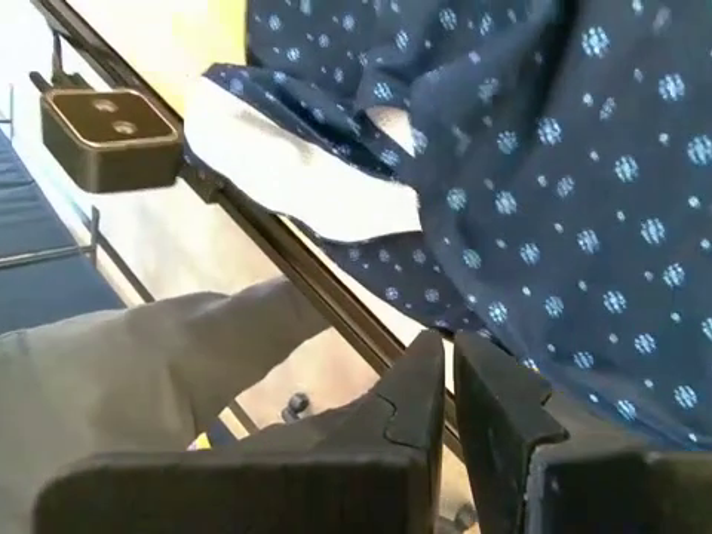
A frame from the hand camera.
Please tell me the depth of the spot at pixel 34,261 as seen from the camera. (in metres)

roughly 2.091 meters

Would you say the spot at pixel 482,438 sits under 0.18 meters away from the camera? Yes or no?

yes

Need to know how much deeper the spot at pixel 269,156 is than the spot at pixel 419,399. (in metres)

roughly 0.124 meters

